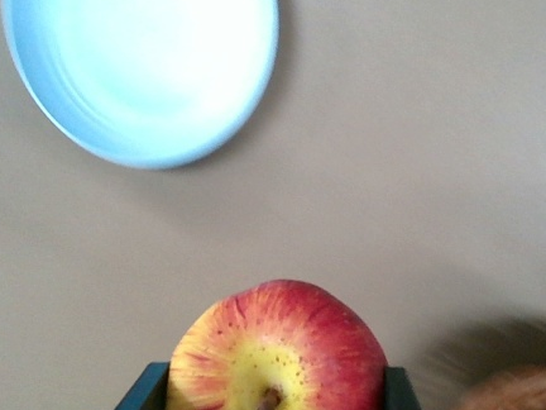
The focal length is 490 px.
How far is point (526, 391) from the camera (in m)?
0.313
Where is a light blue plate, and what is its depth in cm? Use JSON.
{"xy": [142, 12], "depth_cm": 35.1}
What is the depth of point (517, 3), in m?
0.315
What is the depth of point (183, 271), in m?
0.404
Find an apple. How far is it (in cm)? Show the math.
Pixel: (273, 409)
Edges: (168, 393), (382, 405)
Size in the image = √((382 - 168)² + (405 - 393)²) = 214 px
True size ≈ 6.1 cm
Depth = focal length · true size / size in the image = 490 · 6.1 / 214 = 14.0 cm
